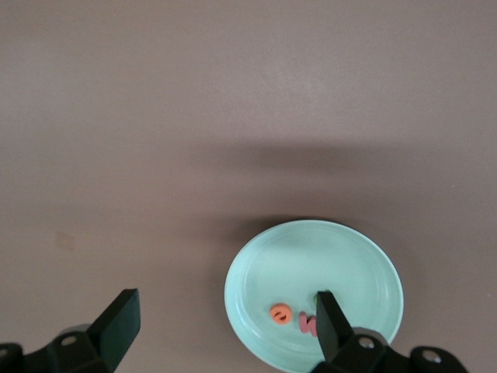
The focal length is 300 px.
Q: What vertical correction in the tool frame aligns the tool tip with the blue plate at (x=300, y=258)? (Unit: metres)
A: down 0.044 metres
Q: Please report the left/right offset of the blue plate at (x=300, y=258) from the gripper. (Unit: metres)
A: right 0.071 metres
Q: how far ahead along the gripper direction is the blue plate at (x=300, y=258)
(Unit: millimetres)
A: about 181 millimetres
